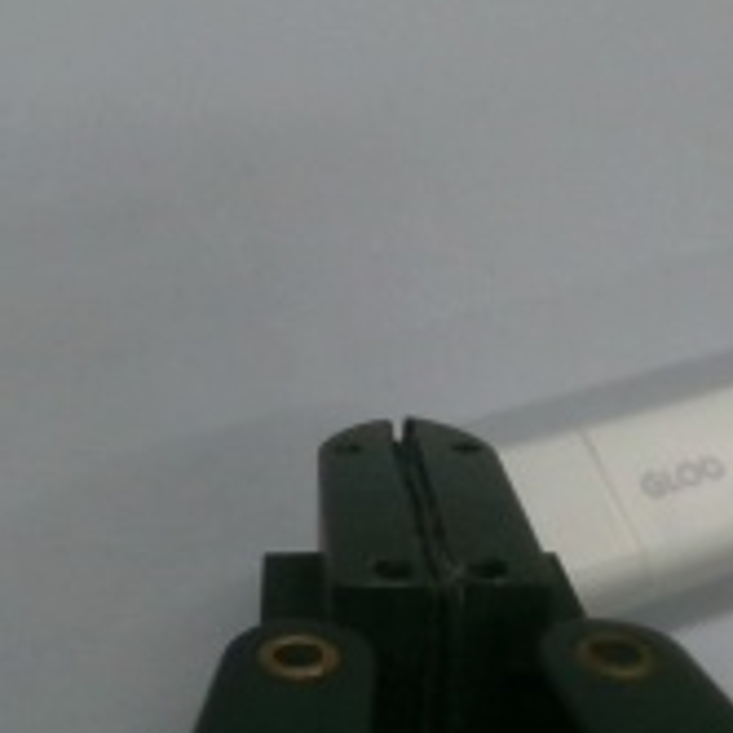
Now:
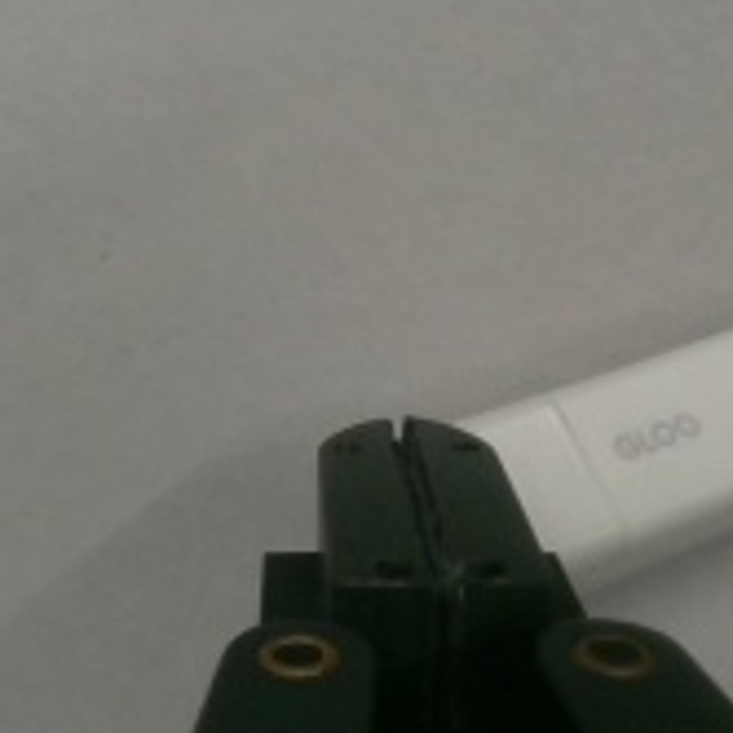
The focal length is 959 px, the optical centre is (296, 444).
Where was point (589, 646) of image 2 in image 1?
on the gripper
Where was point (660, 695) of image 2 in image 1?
on the gripper
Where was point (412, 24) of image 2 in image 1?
out of view
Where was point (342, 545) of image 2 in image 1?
on the gripper
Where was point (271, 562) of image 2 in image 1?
on the gripper
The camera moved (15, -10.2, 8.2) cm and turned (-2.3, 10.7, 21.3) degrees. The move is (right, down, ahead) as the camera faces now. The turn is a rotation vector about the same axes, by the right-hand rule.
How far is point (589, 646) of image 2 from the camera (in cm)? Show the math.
In image 1: it moves with the camera, so can't triangulate
Depth ≈ 7.1 cm
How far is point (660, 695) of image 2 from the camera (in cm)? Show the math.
In image 1: it moves with the camera, so can't triangulate
Depth ≈ 6.6 cm
